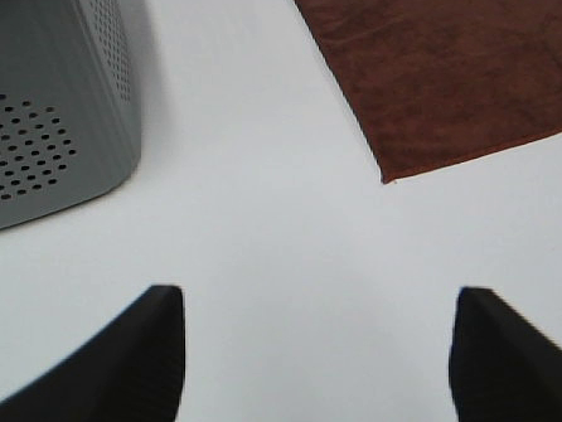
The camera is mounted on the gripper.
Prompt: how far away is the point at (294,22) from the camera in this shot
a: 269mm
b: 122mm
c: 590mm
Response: c

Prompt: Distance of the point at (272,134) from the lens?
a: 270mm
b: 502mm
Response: b

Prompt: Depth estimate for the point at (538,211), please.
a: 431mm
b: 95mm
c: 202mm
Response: a

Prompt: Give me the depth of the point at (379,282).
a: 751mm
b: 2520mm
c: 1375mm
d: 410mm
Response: d

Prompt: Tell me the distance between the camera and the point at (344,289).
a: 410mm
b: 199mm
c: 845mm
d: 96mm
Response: a

